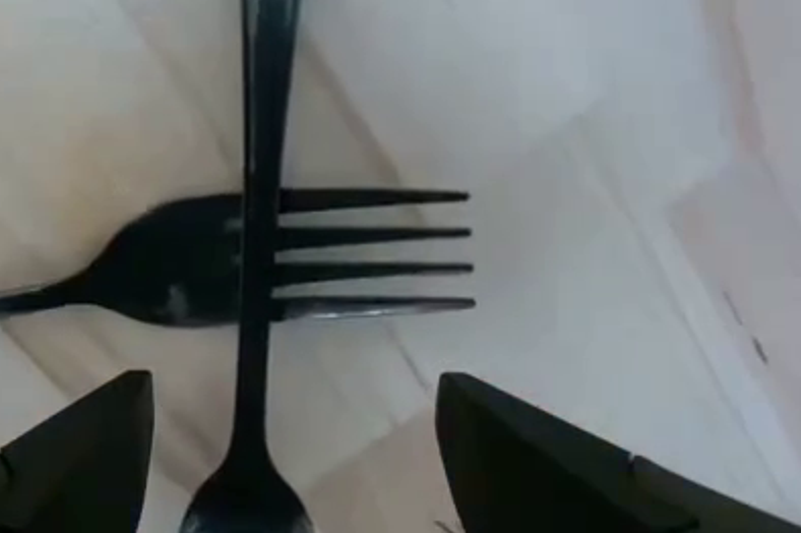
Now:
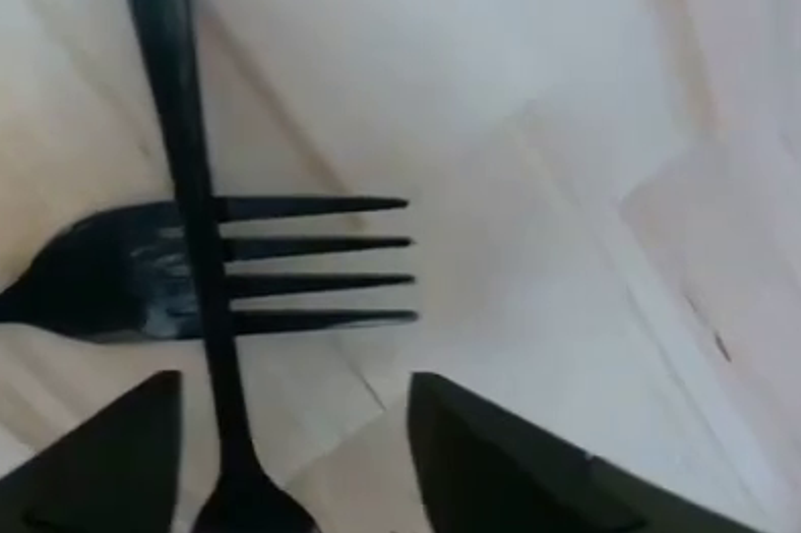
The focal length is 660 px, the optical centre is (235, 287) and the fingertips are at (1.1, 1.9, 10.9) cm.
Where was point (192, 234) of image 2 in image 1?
[250, 224]
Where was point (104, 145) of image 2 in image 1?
[184, 143]
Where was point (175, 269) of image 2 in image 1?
[235, 256]
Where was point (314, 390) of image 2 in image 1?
[366, 374]
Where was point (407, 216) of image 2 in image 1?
[467, 209]
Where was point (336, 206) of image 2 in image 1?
[396, 198]
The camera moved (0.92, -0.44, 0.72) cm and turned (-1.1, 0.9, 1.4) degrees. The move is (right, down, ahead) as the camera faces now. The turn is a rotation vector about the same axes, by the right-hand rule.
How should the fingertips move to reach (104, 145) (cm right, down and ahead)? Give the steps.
In image 1: (184, 143)
Lens distortion: small
With the camera's turn undone = (184, 143) rotated by (1.1, -0.9, -1.4) degrees = (170, 131)
Disparity in x = 170 - 104 = 66 px
Pixels from centre = 170 - 235 = -65 px
Depth = (focal length * move right - pixels from centre * move ahead) / disparity = (660 * 0.92 - (-65) * 0.72) / 66 = (607.2 - (-46.8)) / 66 = 654 / 66 = 9.9 cm
Right of the camera = (x - centre x) * depth / focal length = (104 - 235) * 9.9 / 660 = -2.0 cm
Down from the camera = (y - centre y) * depth / focal length = (145 - 287) * 9.9 / 660 = -2.1 cm
From the fingertips = (right, down, depth) - fingertips = (-2.0, -2.1, 9.9) - (1.1, 1.9, 10.9) = (-3.1, -4.0, -1.0) cm
Is that point where the fingertips would close? no
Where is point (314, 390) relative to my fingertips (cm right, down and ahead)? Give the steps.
In image 1: (366, 374)
Lens distortion: small
With the camera's turn undone = (366, 374) rotated by (1.1, -0.9, -1.4) degrees = (357, 358)
Disparity in x = 357 - 314 = 43 px
Pixels from centre = 357 - 235 = 122 px
Depth = (focal length * move right - pixels from centre * move ahead) / disparity = (660 * 0.92 - 122 * 0.72) / 43 = (607.2 - 87.84) / 43 = 519.36 / 43 = 12.1 cm
Right of the camera = (x - centre x) * depth / focal length = (314 - 235) * 12.1 / 660 = 1.4 cm
Down from the camera = (y - centre y) * depth / focal length = (390 - 287) * 12.1 / 660 = 1.9 cm
From the fingertips = (right, down, depth) - fingertips = (1.4, 1.9, 12.1) - (1.1, 1.9, 10.9) = (0.3, 0.0, 1.2) cm
Is that point where the fingertips would close? maybe
